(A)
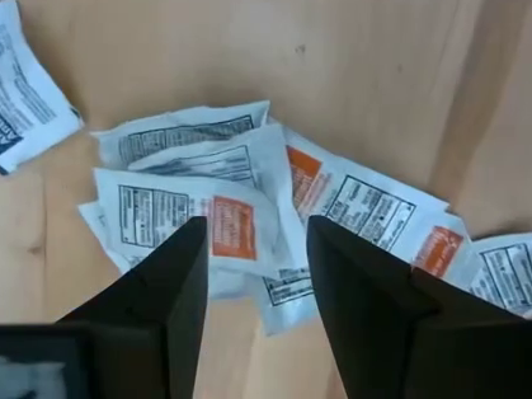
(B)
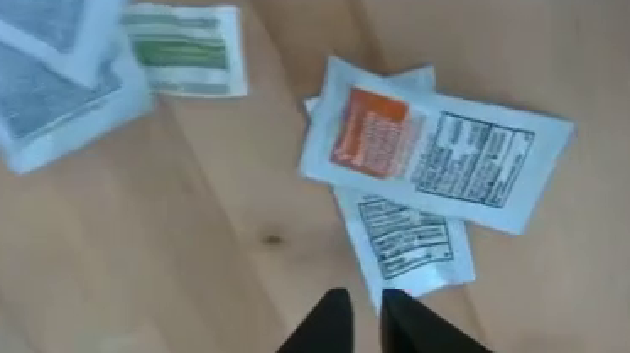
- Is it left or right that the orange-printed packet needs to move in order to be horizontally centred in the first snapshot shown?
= right
